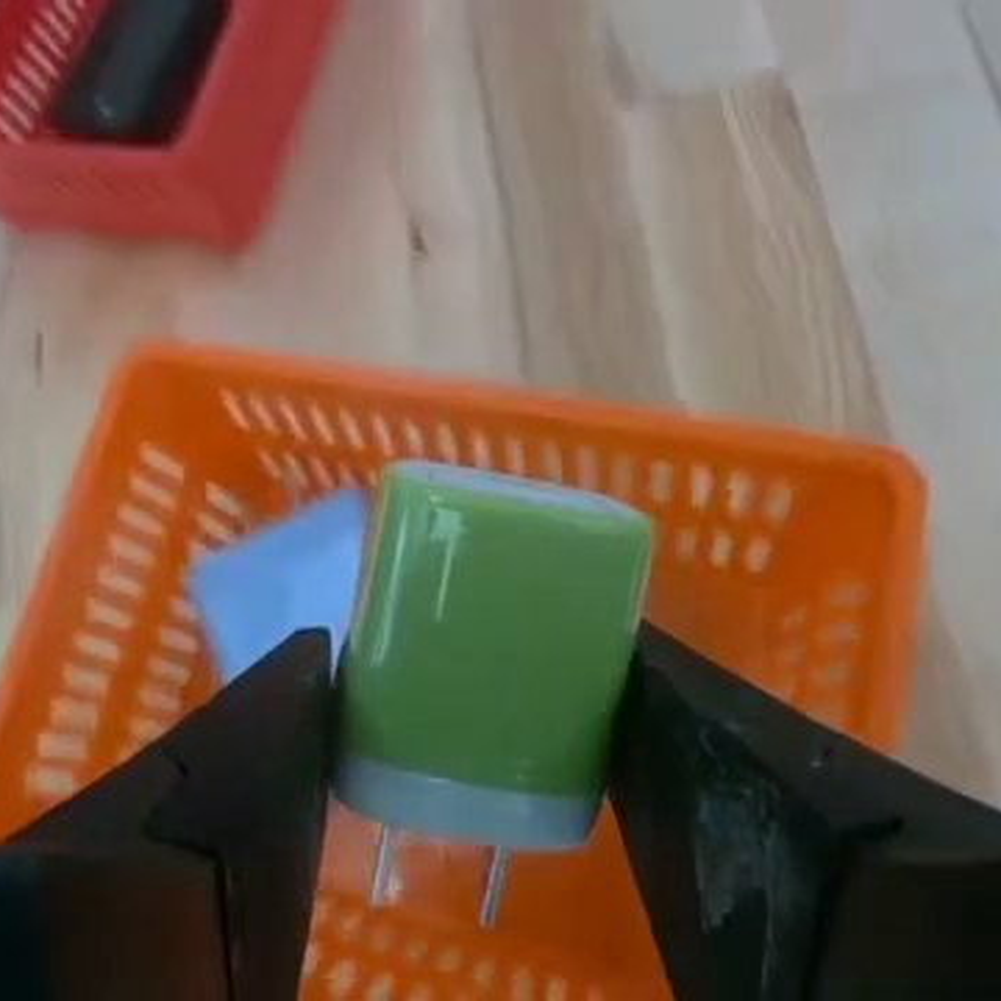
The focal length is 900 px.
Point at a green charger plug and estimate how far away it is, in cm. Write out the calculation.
Location: (485, 657)
Edge pixels: (343, 668), (610, 723)
Size in the image = √((610 − 343)² + (723 − 668)²) = 273 px
Actual size ≈ 2.8 cm
Distance from the camera = focal length × actual size ÷ size in the image = 900 × 2.8 ÷ 273 = 9.2 cm
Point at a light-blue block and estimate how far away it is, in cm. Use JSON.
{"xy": [276, 585], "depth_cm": 19.3}
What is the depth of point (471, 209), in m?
0.249
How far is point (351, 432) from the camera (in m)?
0.190
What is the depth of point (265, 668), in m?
0.091
